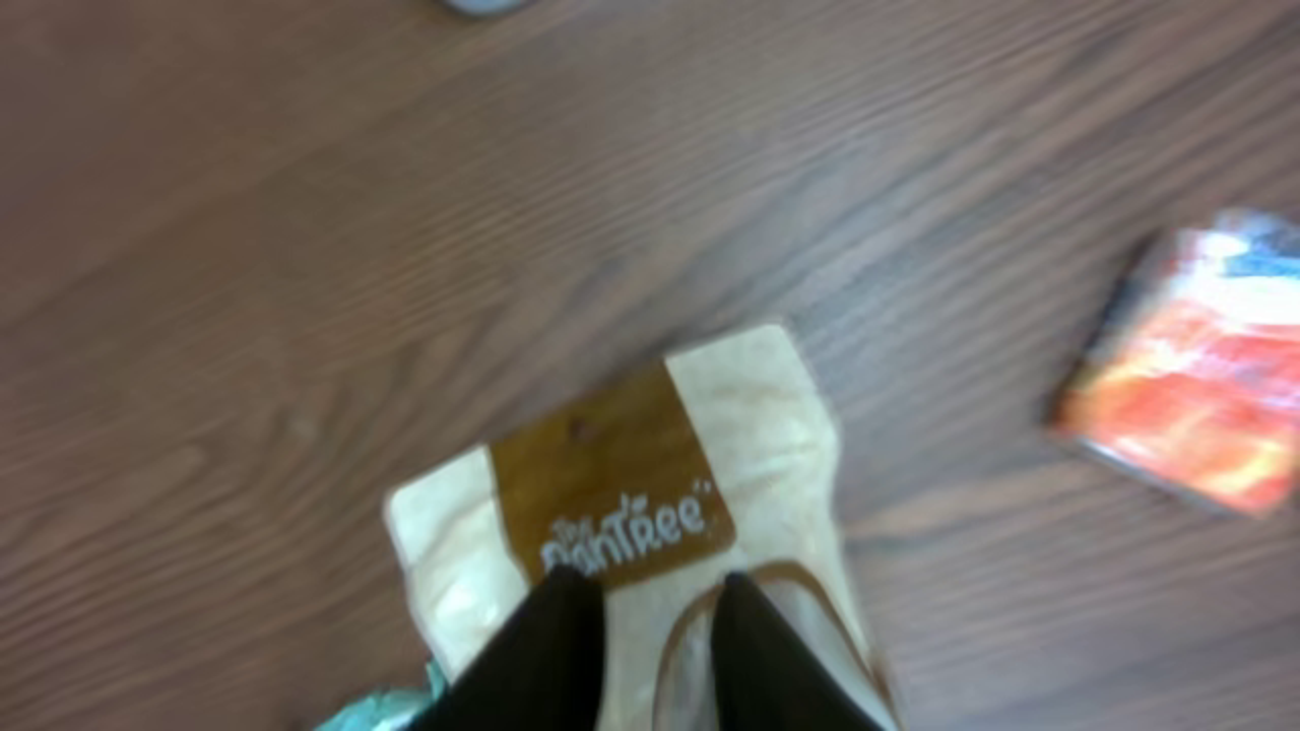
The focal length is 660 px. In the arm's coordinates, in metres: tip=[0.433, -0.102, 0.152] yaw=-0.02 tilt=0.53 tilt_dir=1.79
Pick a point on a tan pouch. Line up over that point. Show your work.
Tan pouch: at (651, 478)
Spot straight below the gripper: (698, 498)
Error right in the picture ≈ -0.015 m
Error up in the picture ≈ 0.006 m
Picture right, in the arm's axes = (cos(yaw), sin(yaw)) = (cos(-0.02), sin(-0.02)) = (1.000, -0.020)
Picture up, in the arm's axes = (-sin(yaw), cos(yaw)) = (0.020, 1.000)
Move = error right × picture right + error up × picture up = -0.015 × (1.000, -0.020) + 0.006 × (0.020, 1.000) = (-0.015, 0.006) m
Goal = tip + move = (0.433, -0.102) + (-0.015, 0.006) = (0.418, -0.096) m
Distance to move = √((-0.015)² + 0.006²) = 0.016 m
Lined up to begin with (within 0.02 m)? 0.016 < 0.02, so yes
